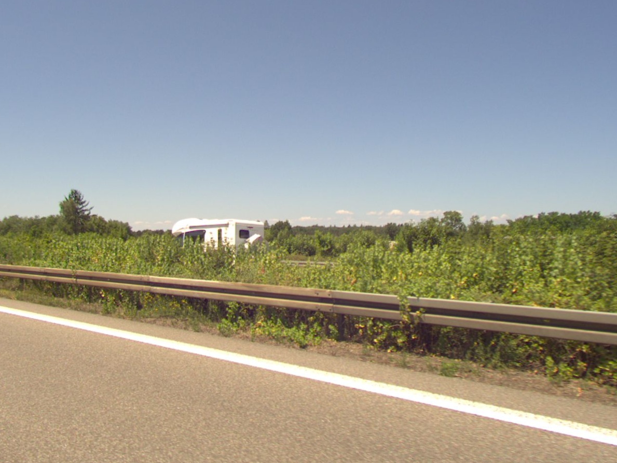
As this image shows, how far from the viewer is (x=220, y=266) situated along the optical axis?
9849 millimetres

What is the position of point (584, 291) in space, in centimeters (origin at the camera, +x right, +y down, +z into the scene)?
(323, 69, 645)

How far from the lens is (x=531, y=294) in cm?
675

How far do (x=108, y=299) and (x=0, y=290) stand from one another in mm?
5283

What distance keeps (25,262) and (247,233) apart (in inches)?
528

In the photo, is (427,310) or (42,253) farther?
(42,253)

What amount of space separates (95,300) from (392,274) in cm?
653

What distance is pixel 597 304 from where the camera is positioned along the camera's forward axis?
5993 millimetres

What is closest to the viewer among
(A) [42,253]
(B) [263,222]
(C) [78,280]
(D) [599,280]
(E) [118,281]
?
(D) [599,280]

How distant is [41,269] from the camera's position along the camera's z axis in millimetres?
11659

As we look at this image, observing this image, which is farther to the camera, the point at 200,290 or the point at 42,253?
the point at 42,253

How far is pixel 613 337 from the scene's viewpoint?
5.12m

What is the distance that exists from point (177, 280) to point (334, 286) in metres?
3.03

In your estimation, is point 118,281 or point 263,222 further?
point 263,222

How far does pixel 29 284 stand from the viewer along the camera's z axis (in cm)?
1342

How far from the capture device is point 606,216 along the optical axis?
30.3m

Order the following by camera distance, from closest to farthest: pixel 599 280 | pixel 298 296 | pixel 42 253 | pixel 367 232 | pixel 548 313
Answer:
pixel 548 313 < pixel 599 280 < pixel 298 296 < pixel 42 253 < pixel 367 232

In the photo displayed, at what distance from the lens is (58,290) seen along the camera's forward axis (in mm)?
11815

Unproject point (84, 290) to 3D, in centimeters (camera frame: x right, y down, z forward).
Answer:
(-480, 123, 1068)

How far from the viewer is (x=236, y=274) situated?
30.4 feet

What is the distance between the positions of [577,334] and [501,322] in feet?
2.36

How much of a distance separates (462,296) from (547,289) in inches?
47.1

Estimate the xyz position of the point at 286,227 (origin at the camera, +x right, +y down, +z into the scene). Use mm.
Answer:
(-1128, -203, 25367)
